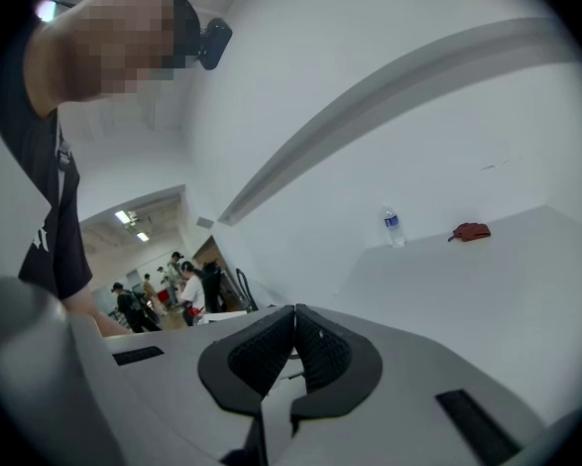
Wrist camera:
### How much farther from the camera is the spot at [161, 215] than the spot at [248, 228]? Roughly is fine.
~68 inches

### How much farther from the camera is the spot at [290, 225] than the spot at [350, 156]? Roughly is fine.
~17 inches

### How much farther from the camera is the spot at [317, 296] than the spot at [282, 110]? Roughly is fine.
~24 inches

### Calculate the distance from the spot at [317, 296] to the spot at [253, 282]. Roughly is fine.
~33 inches

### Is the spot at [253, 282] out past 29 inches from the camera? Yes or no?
yes

